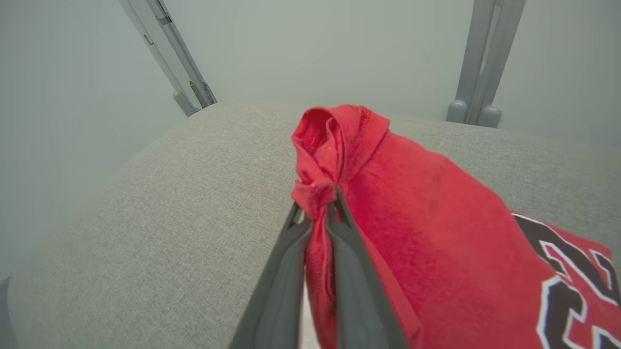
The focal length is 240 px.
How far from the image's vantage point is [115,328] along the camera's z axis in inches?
8.74

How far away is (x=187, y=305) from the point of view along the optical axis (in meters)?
0.217

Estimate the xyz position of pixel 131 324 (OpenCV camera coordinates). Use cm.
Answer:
(-17.0, 14.5, 22.0)

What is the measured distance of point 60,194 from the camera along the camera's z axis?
28.31 inches

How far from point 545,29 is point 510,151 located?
0.314 metres

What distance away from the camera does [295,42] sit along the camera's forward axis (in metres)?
0.694

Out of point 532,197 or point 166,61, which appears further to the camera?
point 166,61

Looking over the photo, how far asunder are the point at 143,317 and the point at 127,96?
0.919 metres

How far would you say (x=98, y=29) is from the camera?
74.3 cm

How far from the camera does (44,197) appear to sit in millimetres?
669

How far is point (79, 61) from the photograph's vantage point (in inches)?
28.07

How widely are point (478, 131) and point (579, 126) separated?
0.360 metres

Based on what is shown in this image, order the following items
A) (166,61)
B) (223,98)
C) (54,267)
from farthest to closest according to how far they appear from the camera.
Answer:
(223,98) > (166,61) > (54,267)

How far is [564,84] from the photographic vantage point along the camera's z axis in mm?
428

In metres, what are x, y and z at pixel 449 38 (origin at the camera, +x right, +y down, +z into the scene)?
(0.289, -0.278, 0.489)

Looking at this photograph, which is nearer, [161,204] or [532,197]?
[532,197]

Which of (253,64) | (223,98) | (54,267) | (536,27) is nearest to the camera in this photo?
(54,267)

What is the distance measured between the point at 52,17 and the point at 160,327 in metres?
0.924

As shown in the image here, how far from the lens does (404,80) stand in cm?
59.8

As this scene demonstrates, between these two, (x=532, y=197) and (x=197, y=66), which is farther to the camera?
(x=197, y=66)

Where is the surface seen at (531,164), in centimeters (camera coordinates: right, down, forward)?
(23.8, -0.9, 25.0)

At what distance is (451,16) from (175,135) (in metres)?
0.596

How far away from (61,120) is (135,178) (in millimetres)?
575
